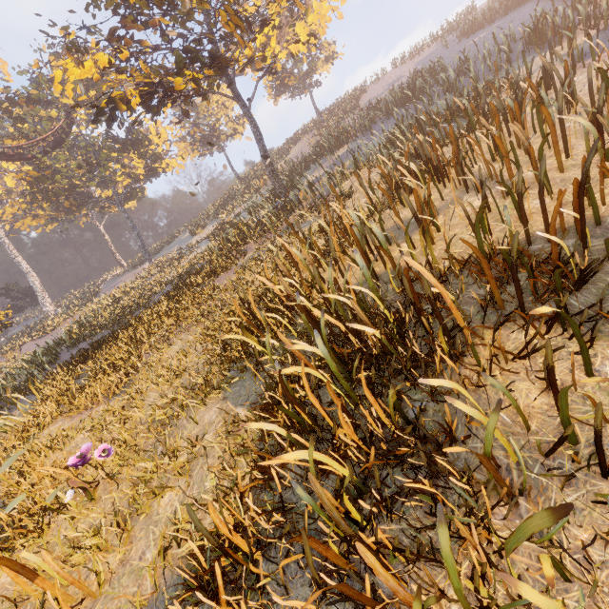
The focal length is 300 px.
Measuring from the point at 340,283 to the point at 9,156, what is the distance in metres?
34.6

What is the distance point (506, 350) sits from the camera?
110 inches

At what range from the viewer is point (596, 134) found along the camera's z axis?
4.09m

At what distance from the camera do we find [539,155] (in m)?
4.39

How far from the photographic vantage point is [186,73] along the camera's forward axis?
31.6 ft

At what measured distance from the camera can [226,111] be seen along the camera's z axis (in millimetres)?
38875

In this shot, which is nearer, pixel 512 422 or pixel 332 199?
pixel 512 422

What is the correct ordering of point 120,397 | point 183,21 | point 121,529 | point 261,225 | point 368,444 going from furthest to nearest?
point 261,225
point 183,21
point 120,397
point 121,529
point 368,444

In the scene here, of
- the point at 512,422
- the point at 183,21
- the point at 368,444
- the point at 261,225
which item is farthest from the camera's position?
the point at 261,225

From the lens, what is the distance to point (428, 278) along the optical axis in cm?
300

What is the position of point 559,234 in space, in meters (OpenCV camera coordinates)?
(3.25, -0.89, 3.88)

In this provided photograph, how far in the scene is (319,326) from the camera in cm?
491

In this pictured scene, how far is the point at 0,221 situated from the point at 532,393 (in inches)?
2582

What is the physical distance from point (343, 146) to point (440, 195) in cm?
1688

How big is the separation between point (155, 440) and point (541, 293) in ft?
21.1

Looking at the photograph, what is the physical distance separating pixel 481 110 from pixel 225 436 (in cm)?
1298

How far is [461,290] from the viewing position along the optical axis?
404 cm

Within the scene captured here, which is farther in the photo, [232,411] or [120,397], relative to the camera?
[120,397]

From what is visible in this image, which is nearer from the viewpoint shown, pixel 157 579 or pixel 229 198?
pixel 157 579

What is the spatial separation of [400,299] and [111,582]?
511 centimetres

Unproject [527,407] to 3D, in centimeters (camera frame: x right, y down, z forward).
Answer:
(182, 84, 248)

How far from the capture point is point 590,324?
2746 millimetres

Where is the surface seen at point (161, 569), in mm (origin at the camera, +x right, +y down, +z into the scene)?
(-1586, 2936, 3373)
